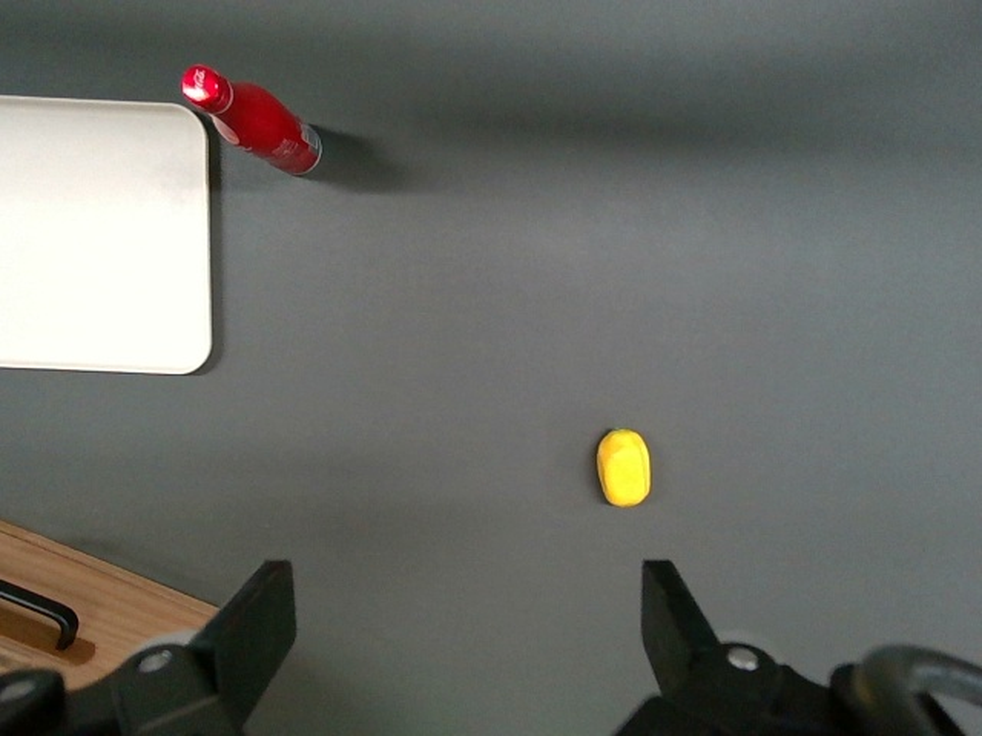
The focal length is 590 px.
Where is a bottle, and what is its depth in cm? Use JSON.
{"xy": [253, 121], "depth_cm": 45.3}
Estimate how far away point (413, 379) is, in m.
0.611
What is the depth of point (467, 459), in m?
0.622
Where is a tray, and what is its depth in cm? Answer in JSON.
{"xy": [92, 230], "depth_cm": 59.1}
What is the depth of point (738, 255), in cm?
59.7
